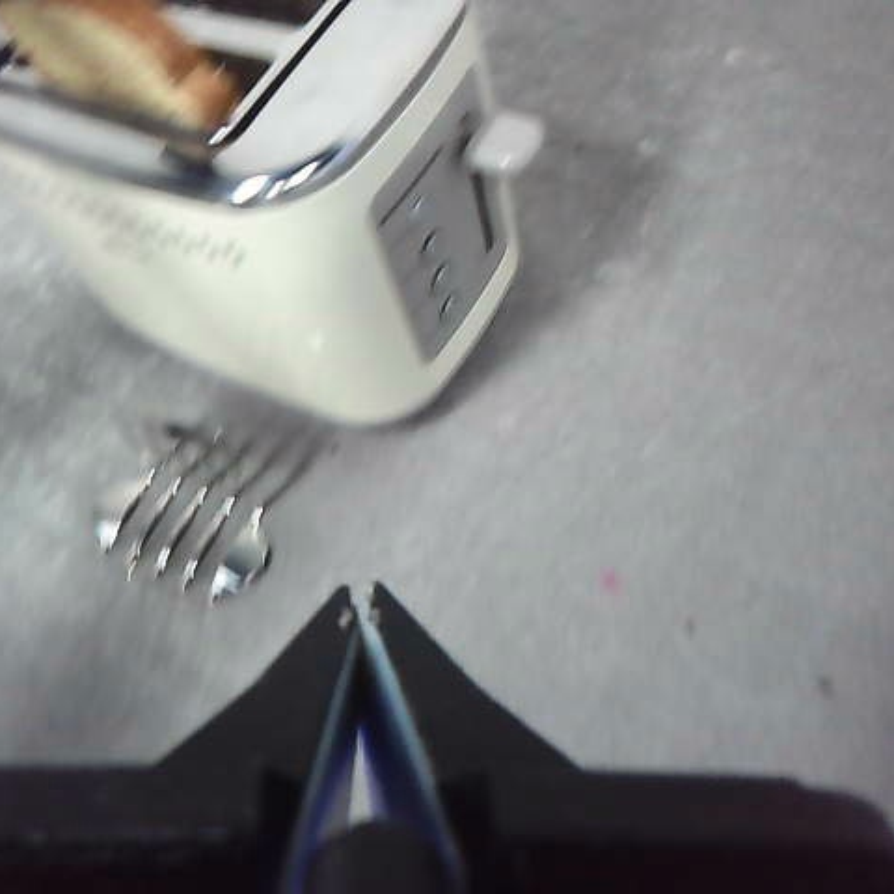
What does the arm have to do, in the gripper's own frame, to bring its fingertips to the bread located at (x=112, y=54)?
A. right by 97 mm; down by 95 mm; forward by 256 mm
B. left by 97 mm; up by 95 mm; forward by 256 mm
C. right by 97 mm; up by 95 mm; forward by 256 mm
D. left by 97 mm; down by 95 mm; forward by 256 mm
B. left by 97 mm; up by 95 mm; forward by 256 mm

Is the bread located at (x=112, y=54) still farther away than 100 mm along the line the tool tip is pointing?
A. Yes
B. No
A. Yes

